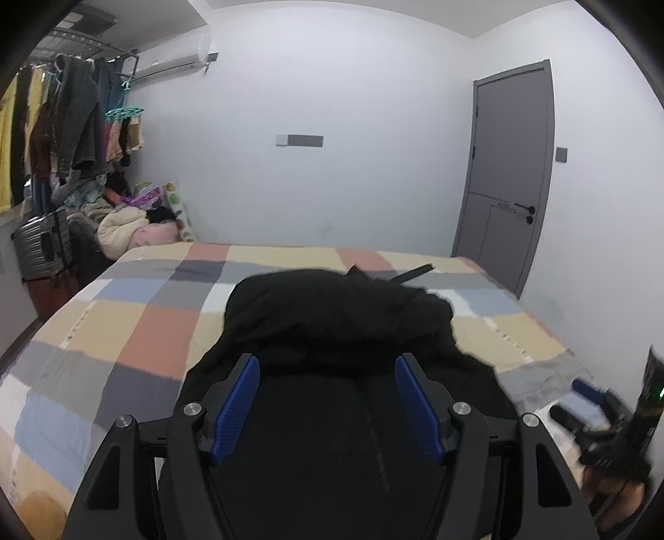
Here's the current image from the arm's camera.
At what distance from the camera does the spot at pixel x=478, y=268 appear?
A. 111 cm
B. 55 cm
A.

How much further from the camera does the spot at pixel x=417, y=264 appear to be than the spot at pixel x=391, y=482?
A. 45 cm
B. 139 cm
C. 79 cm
C.

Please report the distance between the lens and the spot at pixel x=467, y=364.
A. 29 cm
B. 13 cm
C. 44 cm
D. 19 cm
C.

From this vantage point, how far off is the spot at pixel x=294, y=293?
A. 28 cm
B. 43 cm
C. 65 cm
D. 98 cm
B.

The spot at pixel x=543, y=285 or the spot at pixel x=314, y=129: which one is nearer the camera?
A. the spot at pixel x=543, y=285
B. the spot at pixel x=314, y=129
A.

